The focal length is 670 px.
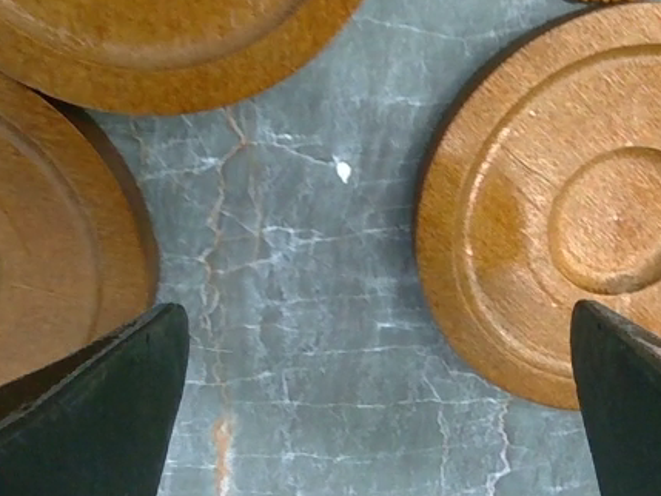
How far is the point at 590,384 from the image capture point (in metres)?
0.129

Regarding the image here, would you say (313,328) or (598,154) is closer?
(598,154)

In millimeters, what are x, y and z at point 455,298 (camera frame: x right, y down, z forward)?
(32, 13, 171)

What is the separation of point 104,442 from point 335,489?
0.371 feet

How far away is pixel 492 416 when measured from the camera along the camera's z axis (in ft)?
0.644

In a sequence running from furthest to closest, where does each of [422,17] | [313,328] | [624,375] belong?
[313,328], [422,17], [624,375]

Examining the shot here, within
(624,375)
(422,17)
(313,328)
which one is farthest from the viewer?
(313,328)

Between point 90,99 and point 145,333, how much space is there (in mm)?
56

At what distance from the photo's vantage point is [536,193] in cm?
16.3

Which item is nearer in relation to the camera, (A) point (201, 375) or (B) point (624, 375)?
(B) point (624, 375)

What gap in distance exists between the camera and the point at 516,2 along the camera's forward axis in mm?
153

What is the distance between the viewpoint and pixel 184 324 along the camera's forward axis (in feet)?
0.489

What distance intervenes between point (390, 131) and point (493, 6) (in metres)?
0.038

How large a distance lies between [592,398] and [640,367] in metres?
0.027

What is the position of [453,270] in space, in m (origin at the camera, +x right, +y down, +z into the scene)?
(0.032, 0.006, 0.168)

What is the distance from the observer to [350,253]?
0.578ft

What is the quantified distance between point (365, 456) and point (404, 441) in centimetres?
1.3

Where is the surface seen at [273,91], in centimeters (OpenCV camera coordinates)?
(-1.3, -3.7, 16.0)

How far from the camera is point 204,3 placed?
0.143 meters

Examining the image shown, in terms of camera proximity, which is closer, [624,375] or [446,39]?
[624,375]

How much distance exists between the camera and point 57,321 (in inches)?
6.81

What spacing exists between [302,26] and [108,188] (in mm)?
58

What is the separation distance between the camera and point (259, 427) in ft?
0.644
